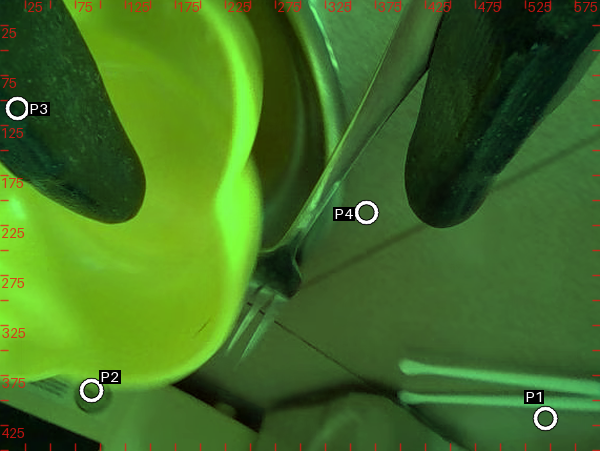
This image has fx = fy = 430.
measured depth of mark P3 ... 2.4 inches
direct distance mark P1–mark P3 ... 11.5 inches
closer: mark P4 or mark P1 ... Mark P4
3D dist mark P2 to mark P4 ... 7.7 inches
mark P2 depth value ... 9.6 inches
